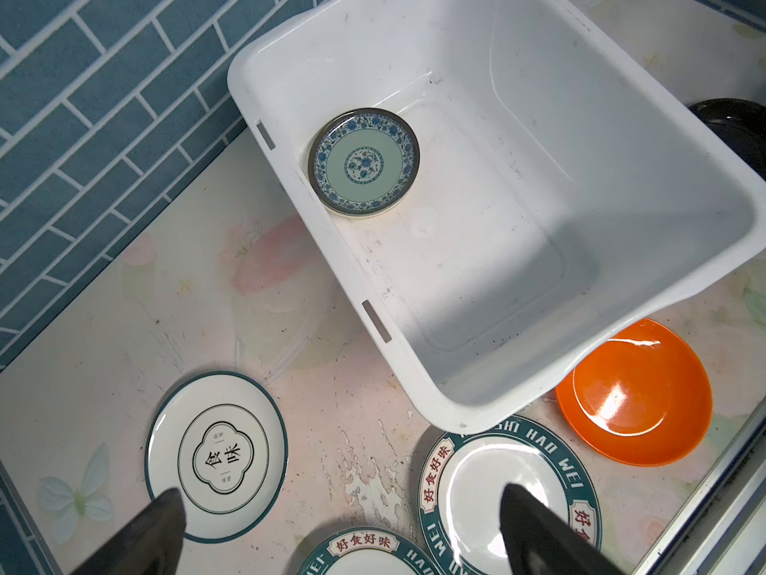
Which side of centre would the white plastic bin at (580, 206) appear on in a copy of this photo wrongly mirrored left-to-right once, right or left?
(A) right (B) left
B
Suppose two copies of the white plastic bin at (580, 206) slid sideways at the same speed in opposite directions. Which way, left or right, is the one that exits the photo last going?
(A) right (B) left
B
